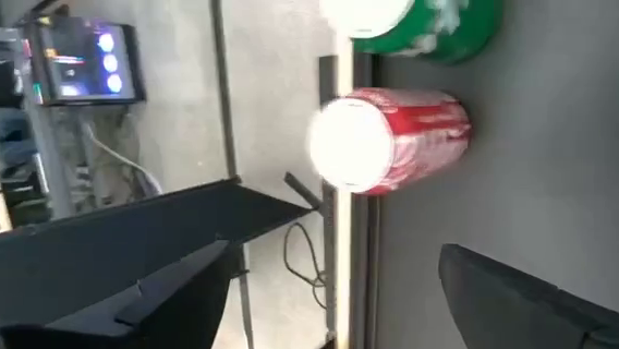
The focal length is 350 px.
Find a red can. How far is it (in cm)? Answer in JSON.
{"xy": [390, 134], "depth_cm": 19.1}
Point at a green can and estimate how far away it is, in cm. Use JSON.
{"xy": [440, 31], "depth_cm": 20.1}
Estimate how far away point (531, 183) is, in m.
0.255
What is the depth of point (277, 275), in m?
1.864
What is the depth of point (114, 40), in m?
2.230
